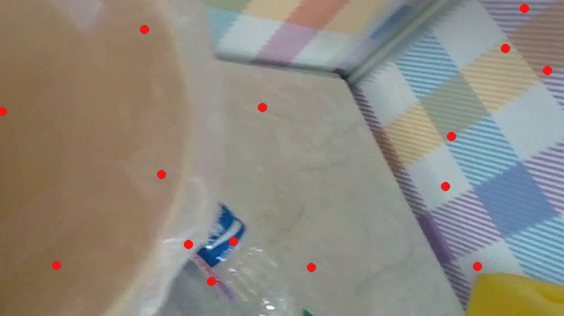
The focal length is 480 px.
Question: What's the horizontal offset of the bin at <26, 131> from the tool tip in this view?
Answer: 4.9 inches left, approximately.

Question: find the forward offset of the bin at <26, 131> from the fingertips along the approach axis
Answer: Roughly 7.7 inches ahead of the tips.

